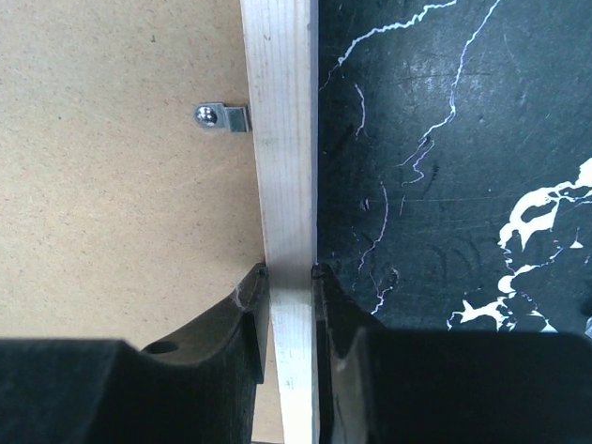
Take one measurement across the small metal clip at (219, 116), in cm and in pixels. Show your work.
Actual size ≈ 1.6 cm
Edge pixels: (194, 113), (249, 120)
Size in pixels = √((249 − 194)² + (120 − 113)²) = 55 px
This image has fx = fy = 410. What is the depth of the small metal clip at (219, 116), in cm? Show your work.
Distance = focal length × actual size ÷ size in pixels = 410 × 1.6 ÷ 55 = 11.9 cm
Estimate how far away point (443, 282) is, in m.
0.16
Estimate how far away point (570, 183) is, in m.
0.13
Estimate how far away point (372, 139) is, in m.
0.12
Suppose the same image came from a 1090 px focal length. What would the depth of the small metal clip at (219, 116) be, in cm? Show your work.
Distance = focal length × actual size ÷ size in pixels = 1090 × 1.6 ÷ 55 = 31.7 cm
